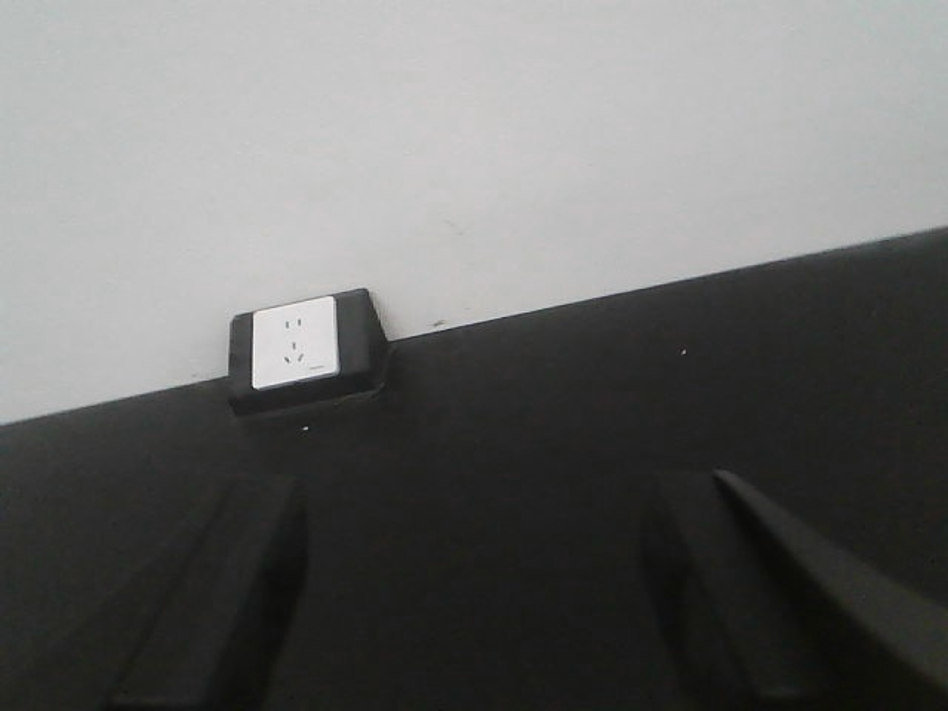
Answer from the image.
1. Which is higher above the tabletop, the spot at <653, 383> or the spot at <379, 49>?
the spot at <379, 49>
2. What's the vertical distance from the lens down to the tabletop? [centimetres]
35.9 centimetres
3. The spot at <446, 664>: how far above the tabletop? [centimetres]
0.0 centimetres
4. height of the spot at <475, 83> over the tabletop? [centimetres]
23.4 centimetres
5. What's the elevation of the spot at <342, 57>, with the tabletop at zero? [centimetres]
28.4 centimetres
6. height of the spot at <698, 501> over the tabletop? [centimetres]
27.9 centimetres
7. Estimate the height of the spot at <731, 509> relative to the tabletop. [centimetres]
27.9 centimetres
